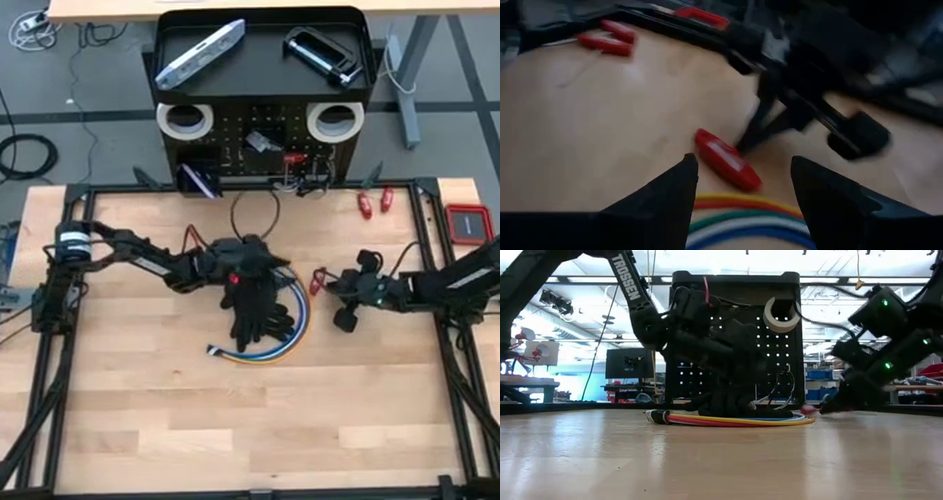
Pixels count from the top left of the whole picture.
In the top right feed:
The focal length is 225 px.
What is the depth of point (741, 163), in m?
0.20
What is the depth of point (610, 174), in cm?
17.5
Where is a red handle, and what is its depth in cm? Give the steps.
Position in the image: (726, 166)
Opposite edges: (695, 134), (758, 190)
Size in the image = √((758 − 695)² + (190 − 134)²) = 84 px
Actual size ≈ 7.8 cm
Distance from the camera = focal length × actual size ÷ size in the image = 225 × 7.8 ÷ 84 = 20.9 cm
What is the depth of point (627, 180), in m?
0.17
